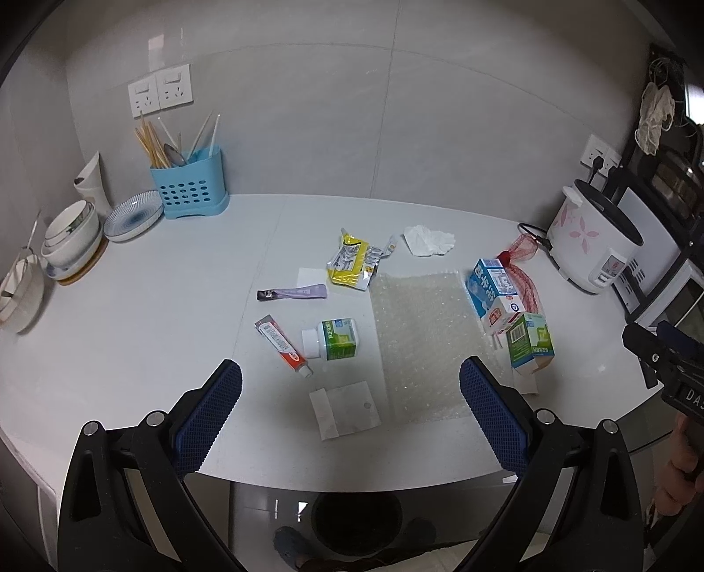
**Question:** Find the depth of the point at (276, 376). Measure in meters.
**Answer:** approximately 0.321 m

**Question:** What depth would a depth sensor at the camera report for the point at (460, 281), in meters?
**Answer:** approximately 0.453 m

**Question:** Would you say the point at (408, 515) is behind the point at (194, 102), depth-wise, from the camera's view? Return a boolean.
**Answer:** true

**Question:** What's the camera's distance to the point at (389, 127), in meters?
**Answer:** approximately 0.458 m

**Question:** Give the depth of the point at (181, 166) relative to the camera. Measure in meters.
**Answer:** approximately 0.415 m

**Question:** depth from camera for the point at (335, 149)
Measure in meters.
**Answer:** approximately 0.498 m

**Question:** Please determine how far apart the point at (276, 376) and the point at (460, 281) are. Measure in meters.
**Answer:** approximately 0.340 m

